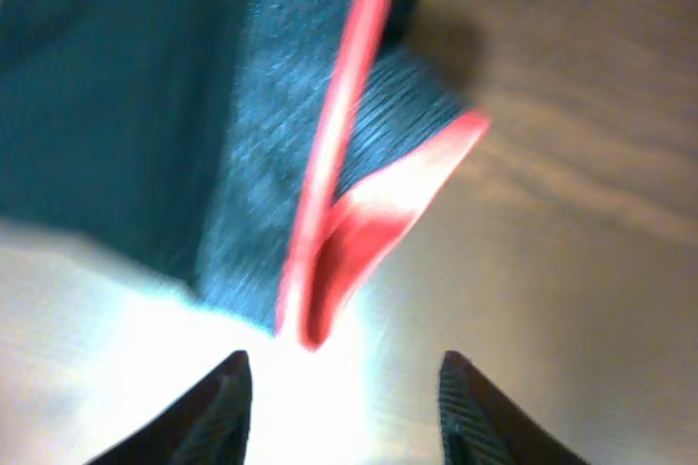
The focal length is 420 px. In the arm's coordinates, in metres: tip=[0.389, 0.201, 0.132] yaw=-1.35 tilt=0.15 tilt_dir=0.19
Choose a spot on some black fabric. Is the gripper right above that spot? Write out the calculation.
Black fabric: at (148, 109)
Where the gripper would land: (346, 221)
Error right in the image ≈ -0.102 m
Error up in the image ≈ 0.060 m
Image right, in the arm's axes = (cos(yaw), sin(yaw)) = (cos(-1.35), sin(-1.35)) = (0.219, -0.976)
Image up, in the arm's axes = (-sin(yaw), cos(yaw)) = (0.976, 0.219)
Move = error right × image right + error up × image up = -0.102 × (0.219, -0.976) + 0.060 × (0.976, 0.219) = (0.036, 0.113) m
Target = tip + move = (0.389, 0.201) + (0.036, 0.113) = (0.425, 0.314) m
Length of the move = √(0.036² + 0.113²) = 0.119 m
Lined up (within 0.02 m)? 0.119 ≥ 0.02, so no
